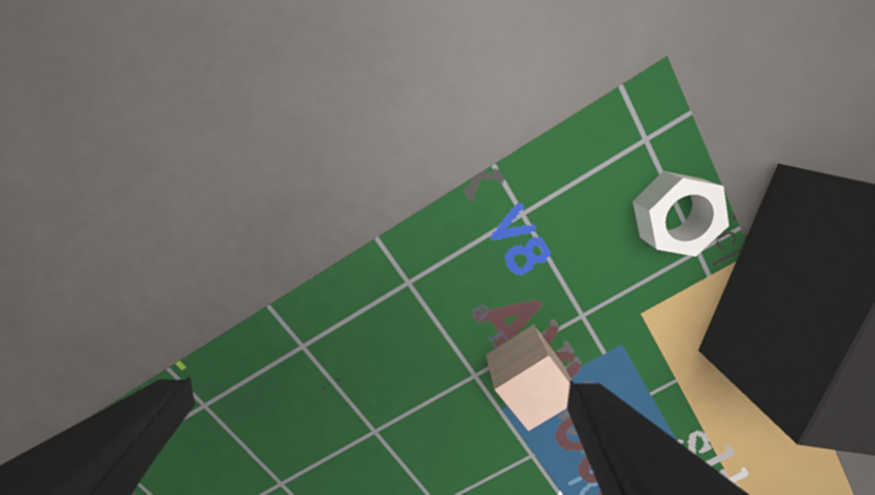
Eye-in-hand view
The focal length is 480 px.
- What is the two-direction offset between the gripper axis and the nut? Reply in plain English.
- The alignment correction needed for the nut in the tool frame is 10.6 cm to the right and 1.3 cm up.
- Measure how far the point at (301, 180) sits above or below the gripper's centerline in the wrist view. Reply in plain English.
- In the wrist camera image, the vertical offset of the point at (301, 180) from the gripper's pointing line is 2.7 cm up.
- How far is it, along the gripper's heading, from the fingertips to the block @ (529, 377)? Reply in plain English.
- Measured along the approach axis, the fingertips are short of the block @ (529, 377) by 6.4 cm.
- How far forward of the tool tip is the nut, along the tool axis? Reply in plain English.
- The approach depth from the fingertips to the nut is about 8.3 cm.
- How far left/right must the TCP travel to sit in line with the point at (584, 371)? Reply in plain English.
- The lateral move that lines the hand up with the point at (584, 371) is 7.4 cm to the right.
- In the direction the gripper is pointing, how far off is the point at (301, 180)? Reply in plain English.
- Looking down the gripper's axis, the fingertips are behind the point at (301, 180) by 8.5 cm.
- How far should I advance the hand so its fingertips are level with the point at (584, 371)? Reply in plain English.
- Only counting the approach direction, the point at (584, 371) is forward of the fingertip plane by 8.9 cm.
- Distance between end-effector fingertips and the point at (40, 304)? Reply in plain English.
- The Euclidean distance from the gripper fingertips to the point at (40, 304) is 16.0 cm.
